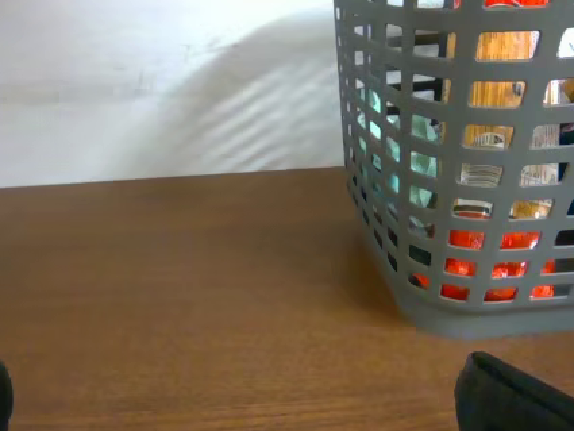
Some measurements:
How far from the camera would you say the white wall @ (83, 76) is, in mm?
543 millimetres
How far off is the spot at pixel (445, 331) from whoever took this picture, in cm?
34.1 centimetres
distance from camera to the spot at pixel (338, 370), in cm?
31.2 centimetres
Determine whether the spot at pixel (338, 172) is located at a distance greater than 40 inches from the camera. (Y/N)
N
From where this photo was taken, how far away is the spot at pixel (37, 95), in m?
0.548 metres
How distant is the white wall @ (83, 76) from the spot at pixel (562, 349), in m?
0.575 metres
